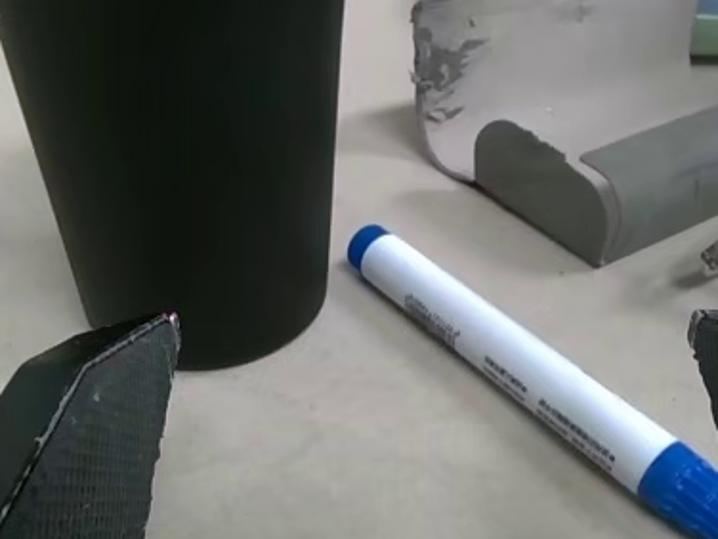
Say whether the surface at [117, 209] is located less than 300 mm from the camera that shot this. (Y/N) Y.
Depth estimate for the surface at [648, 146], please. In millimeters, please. 201
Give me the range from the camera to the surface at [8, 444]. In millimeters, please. 66
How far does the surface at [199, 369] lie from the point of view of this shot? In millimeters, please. 165
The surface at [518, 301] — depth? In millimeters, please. 190
